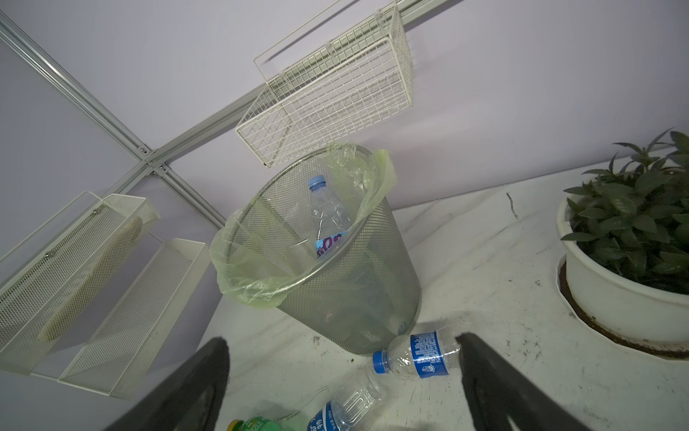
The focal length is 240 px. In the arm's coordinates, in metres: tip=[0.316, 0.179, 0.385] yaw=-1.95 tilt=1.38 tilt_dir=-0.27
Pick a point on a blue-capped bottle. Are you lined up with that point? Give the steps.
Blue-capped bottle: at (422, 355)
Going straight down, the gripper lands: below the image
Gap right in the image: about -0.034 m
Gap up in the image: about 0.106 m
Image right, in the arm's axes = (cos(yaw), sin(yaw)) = (cos(-1.95), sin(-1.95)) = (-0.370, -0.929)
Image up, in the arm's axes = (-sin(yaw), cos(yaw)) = (0.929, -0.370)
Move = gap right * image right + gap up * image up = -0.034 * (-0.370, -0.929) + 0.106 * (0.929, -0.370) = (0.111, -0.008) m
Goal = tip + move = (0.316, 0.179) + (0.111, -0.008) = (0.427, 0.171) m
Length of the move = sqrt(0.111^2 + (-0.008)^2) = 0.111 m
Lined up (within 0.02 m)? 0.111 >= 0.02, so no
